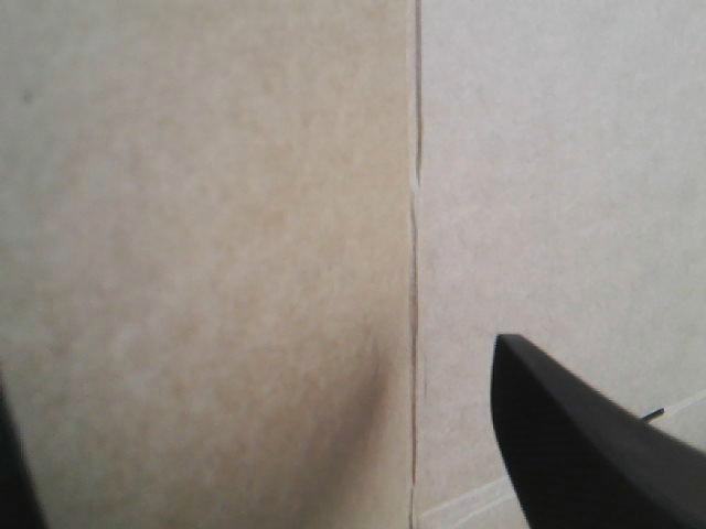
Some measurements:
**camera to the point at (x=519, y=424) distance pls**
Looks like 10.3 centimetres.

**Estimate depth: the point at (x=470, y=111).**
Somewhere near 14.7 centimetres.

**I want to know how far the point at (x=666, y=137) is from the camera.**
The depth is 18.7 centimetres.

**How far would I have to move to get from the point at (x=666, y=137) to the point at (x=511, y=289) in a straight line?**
Straight line: 7.7 centimetres.

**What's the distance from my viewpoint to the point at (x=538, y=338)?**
Roughly 18.5 centimetres from the viewpoint.

